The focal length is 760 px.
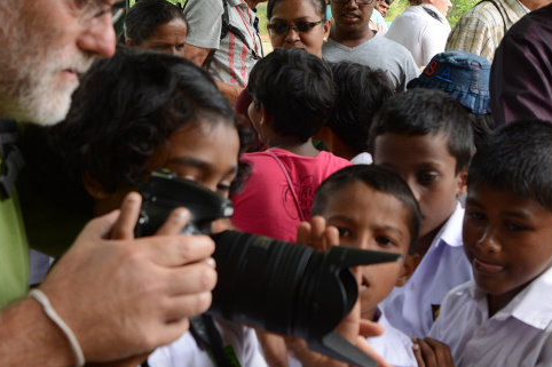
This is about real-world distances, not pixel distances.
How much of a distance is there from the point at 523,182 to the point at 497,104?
26.3 inches

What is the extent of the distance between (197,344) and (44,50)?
0.64 metres

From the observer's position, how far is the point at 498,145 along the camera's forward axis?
219cm

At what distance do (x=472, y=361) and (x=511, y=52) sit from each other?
45.1 inches

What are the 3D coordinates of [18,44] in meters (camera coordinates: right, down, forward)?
(-0.45, -0.25, 1.31)

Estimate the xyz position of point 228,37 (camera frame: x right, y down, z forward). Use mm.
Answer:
(-303, -932, 4811)

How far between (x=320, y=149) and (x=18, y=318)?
214 centimetres

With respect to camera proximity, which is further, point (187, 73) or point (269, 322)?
point (187, 73)

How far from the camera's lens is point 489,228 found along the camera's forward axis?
205 centimetres

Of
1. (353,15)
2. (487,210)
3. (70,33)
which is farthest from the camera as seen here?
(353,15)

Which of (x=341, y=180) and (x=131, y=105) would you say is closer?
(x=131, y=105)

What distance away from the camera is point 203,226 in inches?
47.1

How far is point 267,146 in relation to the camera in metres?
2.94

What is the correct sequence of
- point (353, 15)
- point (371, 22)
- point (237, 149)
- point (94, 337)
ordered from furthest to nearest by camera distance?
point (371, 22) → point (353, 15) → point (237, 149) → point (94, 337)

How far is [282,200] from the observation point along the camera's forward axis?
248 centimetres

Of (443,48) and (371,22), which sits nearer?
(443,48)

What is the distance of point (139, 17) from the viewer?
4374mm

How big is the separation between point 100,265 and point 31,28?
514mm

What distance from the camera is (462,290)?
222 cm

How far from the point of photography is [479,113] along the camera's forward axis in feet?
10.6

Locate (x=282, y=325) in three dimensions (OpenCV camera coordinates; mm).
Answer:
(9, 211, 1122)

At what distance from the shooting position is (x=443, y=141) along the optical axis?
261 centimetres

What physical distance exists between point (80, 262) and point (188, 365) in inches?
19.4
